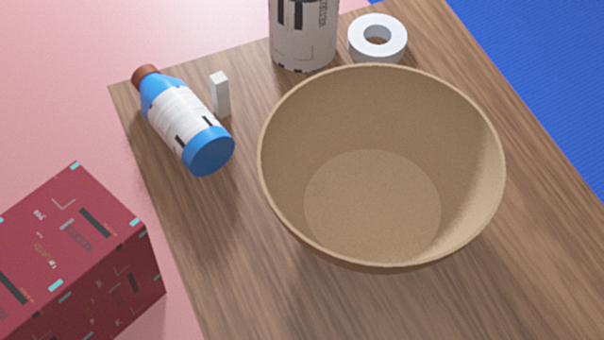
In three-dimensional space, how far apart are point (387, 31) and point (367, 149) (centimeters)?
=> About 16.1 centimeters
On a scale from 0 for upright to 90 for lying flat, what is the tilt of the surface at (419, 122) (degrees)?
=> About 29 degrees
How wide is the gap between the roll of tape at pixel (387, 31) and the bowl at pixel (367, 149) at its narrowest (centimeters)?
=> About 9.2 centimeters
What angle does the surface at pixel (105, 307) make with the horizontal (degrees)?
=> About 90 degrees
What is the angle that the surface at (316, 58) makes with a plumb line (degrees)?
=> About 0 degrees
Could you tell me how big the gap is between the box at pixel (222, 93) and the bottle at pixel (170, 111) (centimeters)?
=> About 1.4 centimeters
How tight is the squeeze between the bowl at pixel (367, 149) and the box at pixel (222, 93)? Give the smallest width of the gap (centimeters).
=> About 7.9 centimeters
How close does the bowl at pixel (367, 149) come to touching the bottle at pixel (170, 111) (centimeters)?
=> About 5.1 centimeters
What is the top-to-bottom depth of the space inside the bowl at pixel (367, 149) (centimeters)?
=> About 8.1 centimeters
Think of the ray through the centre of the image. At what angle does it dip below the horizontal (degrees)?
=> About 56 degrees
